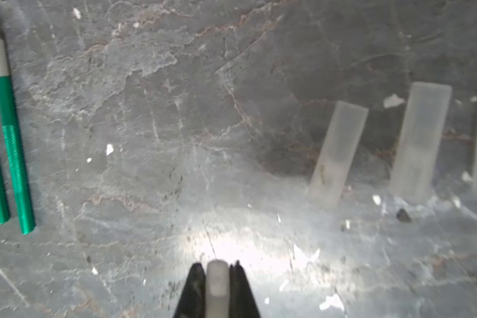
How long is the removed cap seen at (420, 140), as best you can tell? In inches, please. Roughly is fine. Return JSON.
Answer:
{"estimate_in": 2}
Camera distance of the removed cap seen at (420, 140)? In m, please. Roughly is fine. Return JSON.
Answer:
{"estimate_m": 0.10}
